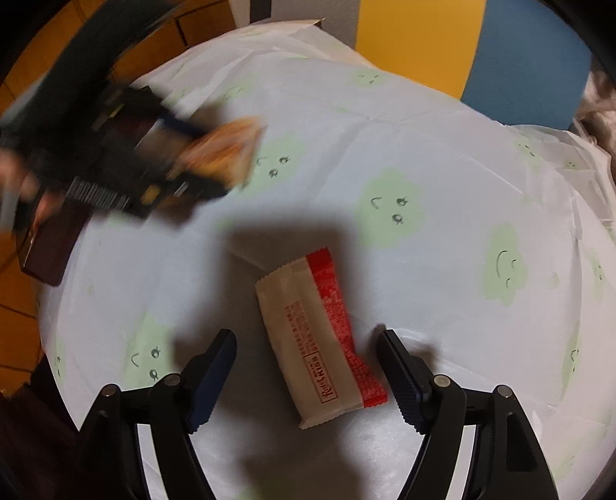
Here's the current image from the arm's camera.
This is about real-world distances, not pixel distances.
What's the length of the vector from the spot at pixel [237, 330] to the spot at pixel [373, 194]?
12.3 centimetres
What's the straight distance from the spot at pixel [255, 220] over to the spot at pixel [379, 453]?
16.3 centimetres
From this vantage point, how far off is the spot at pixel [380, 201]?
14.8 centimetres
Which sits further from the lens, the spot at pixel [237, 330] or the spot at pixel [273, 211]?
the spot at pixel [273, 211]
